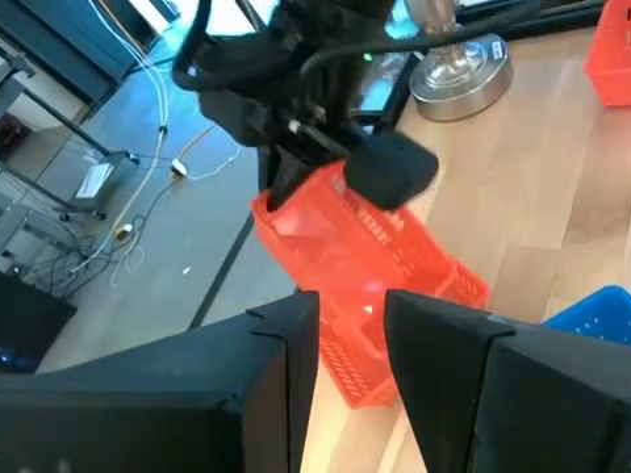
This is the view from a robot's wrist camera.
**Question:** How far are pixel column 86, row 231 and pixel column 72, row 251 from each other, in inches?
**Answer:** 9.4 in.

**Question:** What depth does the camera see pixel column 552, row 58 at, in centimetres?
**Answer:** 52.1 cm.

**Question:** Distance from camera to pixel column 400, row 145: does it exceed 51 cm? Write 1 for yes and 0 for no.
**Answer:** 0

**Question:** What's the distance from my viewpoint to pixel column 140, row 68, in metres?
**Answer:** 4.439 m.

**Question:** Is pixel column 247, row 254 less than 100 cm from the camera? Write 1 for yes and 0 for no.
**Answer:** 0

